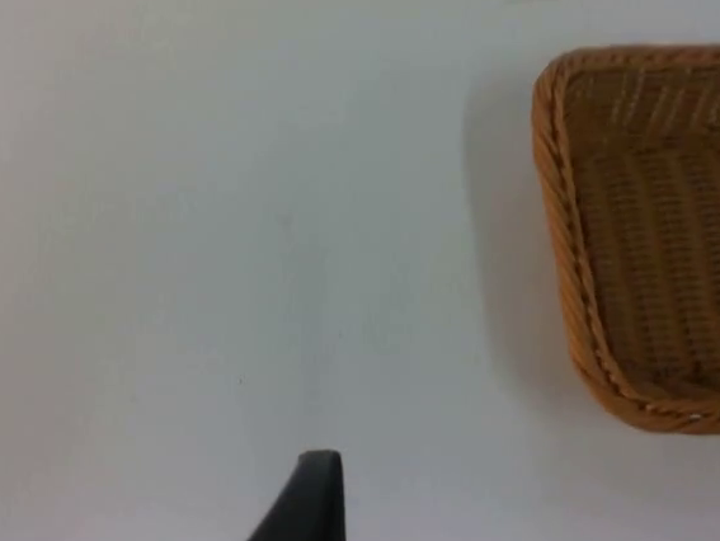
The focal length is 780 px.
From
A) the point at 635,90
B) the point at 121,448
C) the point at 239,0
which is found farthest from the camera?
the point at 239,0

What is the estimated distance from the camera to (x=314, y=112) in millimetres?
458

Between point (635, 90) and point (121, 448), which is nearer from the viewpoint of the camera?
point (121, 448)

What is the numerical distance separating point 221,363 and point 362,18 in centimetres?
23.4

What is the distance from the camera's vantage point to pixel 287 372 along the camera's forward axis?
0.396m

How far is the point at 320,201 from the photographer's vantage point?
43.6 centimetres

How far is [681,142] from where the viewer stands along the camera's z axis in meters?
0.462

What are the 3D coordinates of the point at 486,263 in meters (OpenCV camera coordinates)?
(0.070, -0.004, 0.428)

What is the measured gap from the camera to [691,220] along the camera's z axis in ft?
1.455

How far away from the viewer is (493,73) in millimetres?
477

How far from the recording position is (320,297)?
0.413 metres

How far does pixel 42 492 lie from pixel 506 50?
358 millimetres

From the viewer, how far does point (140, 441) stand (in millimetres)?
378

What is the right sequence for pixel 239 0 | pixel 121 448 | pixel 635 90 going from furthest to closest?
pixel 239 0 > pixel 635 90 > pixel 121 448

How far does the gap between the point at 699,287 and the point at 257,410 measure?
9.76 inches

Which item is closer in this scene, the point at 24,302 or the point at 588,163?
the point at 24,302

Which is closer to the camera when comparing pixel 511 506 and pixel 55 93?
pixel 511 506

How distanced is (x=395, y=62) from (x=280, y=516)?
0.389m

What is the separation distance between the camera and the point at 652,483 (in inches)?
15.32

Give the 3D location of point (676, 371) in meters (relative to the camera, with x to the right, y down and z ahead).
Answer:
(0.165, 0.053, 0.408)

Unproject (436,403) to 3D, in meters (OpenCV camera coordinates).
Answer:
(0.039, 0.068, 0.396)

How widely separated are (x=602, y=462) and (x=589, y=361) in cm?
7.7

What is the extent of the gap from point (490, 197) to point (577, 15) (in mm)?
143
